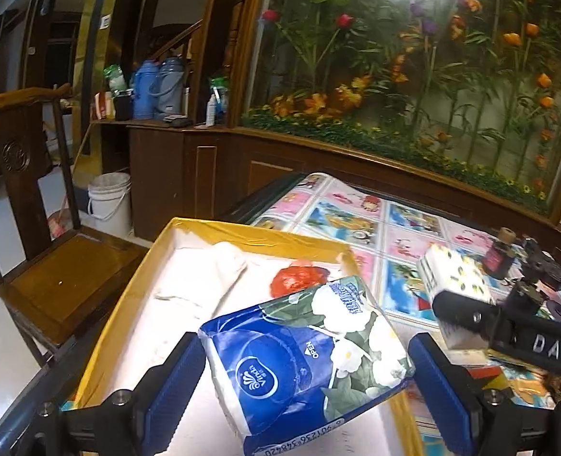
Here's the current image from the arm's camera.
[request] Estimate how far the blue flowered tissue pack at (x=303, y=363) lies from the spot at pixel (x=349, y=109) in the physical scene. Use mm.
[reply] roughly 1423mm
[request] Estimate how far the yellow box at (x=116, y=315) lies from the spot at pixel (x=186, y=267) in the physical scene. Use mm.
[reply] roughly 136mm
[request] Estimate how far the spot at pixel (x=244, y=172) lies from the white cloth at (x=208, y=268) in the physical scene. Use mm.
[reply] roughly 1301mm
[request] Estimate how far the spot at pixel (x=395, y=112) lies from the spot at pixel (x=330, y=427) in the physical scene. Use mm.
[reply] roughly 1460mm
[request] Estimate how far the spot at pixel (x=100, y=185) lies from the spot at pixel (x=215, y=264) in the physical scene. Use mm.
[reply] roughly 1883mm
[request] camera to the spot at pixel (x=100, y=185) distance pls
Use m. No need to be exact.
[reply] roughly 1.75m
